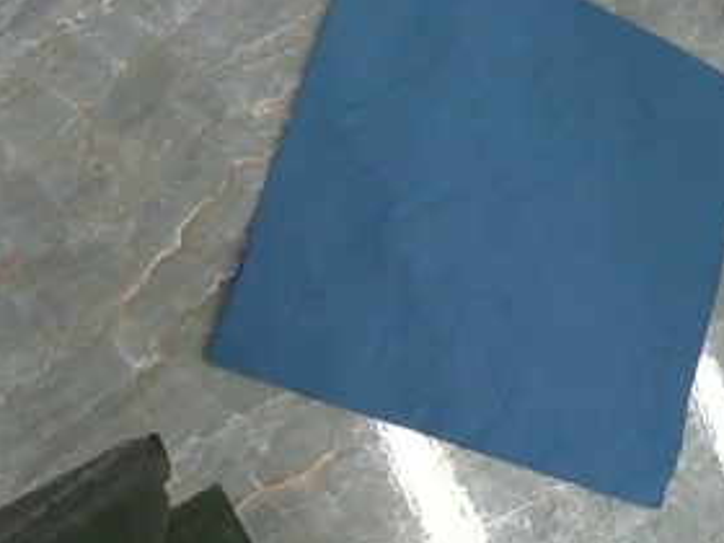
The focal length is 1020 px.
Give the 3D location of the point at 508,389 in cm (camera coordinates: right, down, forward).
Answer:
(5.9, 4.8, 40.4)

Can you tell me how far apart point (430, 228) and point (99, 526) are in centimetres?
28.8

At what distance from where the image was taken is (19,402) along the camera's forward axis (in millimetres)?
353

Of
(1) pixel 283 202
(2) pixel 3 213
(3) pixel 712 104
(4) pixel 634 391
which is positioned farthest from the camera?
(3) pixel 712 104

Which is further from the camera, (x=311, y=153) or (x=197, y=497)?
(x=311, y=153)

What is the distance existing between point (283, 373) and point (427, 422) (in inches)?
2.37

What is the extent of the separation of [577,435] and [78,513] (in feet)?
1.052

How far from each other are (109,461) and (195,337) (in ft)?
0.797

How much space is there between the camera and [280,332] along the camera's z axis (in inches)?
14.98

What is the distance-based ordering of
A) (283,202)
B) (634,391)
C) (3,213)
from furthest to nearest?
1. (634,391)
2. (283,202)
3. (3,213)

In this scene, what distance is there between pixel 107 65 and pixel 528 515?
0.234 meters

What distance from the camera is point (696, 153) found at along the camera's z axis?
0.444 meters

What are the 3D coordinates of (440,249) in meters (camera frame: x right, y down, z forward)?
(0.032, -0.008, 0.403)

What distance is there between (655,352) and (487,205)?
99 millimetres

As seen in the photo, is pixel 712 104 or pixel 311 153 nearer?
pixel 311 153

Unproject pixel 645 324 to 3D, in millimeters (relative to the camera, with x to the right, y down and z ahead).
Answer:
(122, 23, 427)

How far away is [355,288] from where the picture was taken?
39.1 centimetres

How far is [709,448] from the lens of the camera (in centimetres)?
43.1

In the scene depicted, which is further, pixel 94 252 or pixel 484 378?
pixel 484 378

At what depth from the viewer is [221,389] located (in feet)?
1.223

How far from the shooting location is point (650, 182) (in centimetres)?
43.5

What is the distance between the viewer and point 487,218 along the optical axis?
0.410 metres

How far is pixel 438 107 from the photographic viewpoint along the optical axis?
0.409 metres
